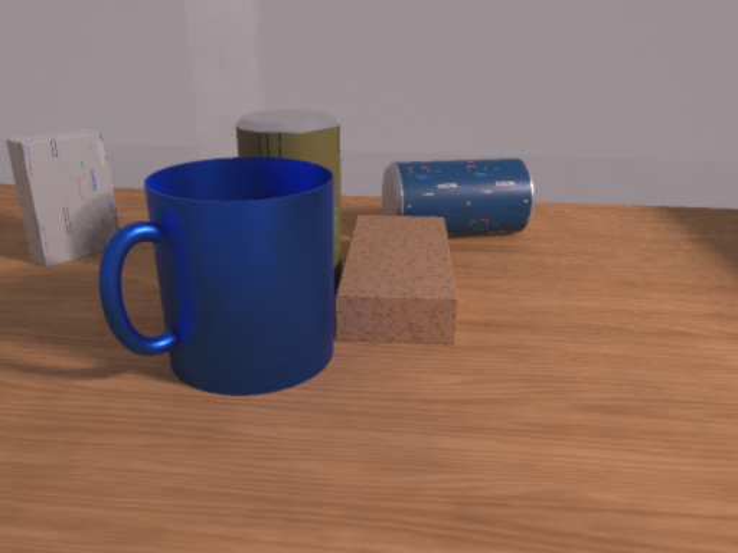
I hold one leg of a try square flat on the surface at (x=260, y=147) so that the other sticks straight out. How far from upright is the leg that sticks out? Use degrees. 90 deg.
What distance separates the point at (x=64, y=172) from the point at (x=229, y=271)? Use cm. 25.4 centimeters.
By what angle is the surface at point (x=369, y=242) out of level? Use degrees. 0 deg.
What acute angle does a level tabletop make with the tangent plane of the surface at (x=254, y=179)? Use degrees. 89 deg.
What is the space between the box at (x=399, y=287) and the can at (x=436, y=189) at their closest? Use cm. 0.4 centimeters.
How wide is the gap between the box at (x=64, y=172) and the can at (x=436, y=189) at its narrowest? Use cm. 22.6 centimeters.
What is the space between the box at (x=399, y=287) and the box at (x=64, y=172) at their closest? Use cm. 19.7 centimeters.
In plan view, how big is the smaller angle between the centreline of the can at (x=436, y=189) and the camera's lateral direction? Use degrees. 11 deg.
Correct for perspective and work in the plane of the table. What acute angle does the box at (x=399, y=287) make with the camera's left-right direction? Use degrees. 86 deg.
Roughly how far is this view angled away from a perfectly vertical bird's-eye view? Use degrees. 67 deg.
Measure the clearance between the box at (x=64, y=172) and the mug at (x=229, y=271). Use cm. 17.1 centimeters.
